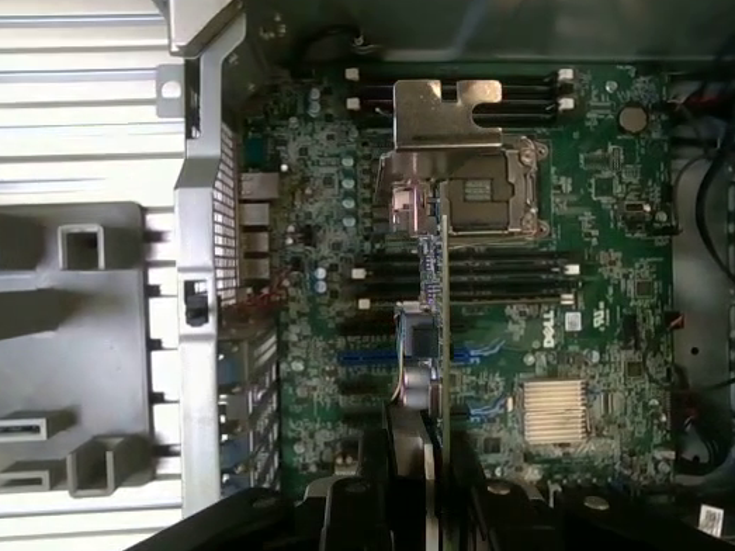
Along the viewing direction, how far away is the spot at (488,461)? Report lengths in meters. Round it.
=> Around 0.39 meters.
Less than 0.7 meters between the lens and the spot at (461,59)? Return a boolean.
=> true
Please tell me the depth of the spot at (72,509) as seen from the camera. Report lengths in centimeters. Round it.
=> The spot at (72,509) sits about 41 centimeters away.
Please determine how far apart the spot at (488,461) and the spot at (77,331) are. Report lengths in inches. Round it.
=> Around 12 inches, point to point.
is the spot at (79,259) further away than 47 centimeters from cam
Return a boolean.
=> false
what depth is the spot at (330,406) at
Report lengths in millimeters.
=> I'd say 389 millimeters.
